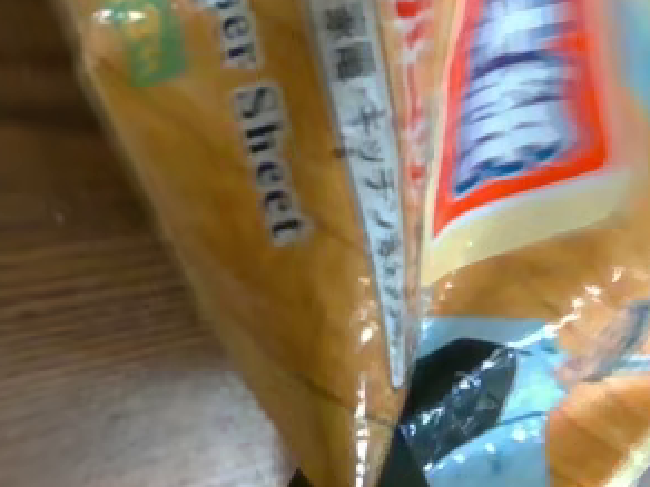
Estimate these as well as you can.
Question: From this vantage point, how far off is the spot at pixel [136, 348]?
Answer: 12.8 cm.

Question: I'm wondering how far the spot at pixel [176, 78] is from the spot at pixel [154, 292].
Answer: 3.9 cm.

Question: Estimate the distance that separates the spot at pixel [468, 65] and the spot at pixel [252, 38].
Answer: 4.8 cm.

Question: Work out how far the spot at pixel [176, 78] is from the camera's viewpoint.
Answer: 10.8 cm.

Question: please estimate depth for the spot at pixel [176, 423]
Answer: 13.6 cm.

